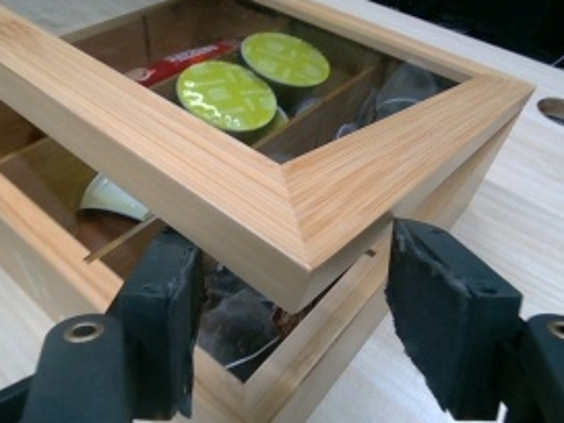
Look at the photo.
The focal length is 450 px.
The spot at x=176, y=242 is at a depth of 8.6 cm.
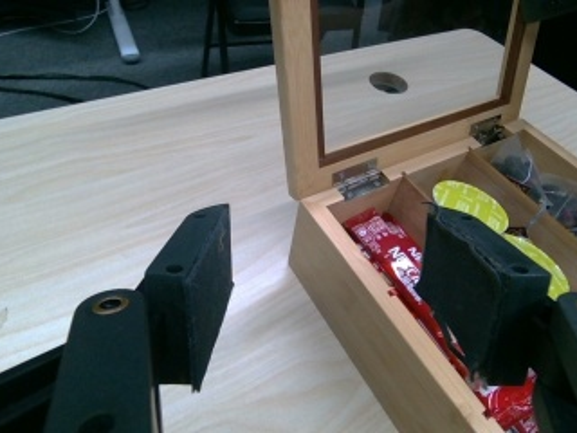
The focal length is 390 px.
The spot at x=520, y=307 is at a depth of 7.1 cm.
